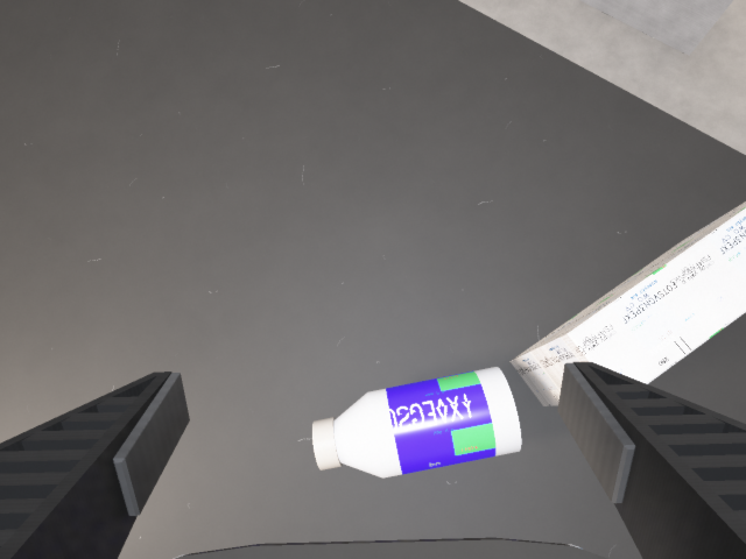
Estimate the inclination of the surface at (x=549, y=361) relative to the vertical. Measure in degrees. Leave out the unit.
0
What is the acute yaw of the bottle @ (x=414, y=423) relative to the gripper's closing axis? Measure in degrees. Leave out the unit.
9
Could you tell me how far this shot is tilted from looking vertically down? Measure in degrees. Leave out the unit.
16
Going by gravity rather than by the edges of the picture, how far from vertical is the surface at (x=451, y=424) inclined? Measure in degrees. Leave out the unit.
85
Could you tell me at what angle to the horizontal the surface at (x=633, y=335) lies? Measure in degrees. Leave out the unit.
0
